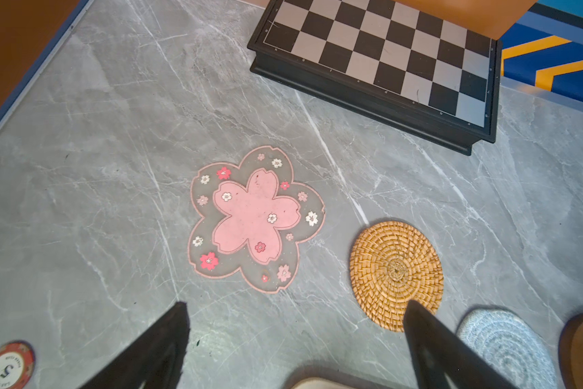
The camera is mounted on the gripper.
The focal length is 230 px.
In the wrist camera view, aligning the jaws with the light-blue crochet coaster seen at (494, 333) takes a move of 8.5 inches to the right and 6.2 inches down.
The lateral move that lines the hand up with the pink-blossom coaster seen at (261, 212) is 1.5 inches to the left.
The sideways correction needed to align the end effector with the round rattan coaster seen at (397, 273) is 4.5 inches to the right.
The remaining forward travel before the fingers are even with the light-blue crochet coaster seen at (494, 333) is 3.5 inches.
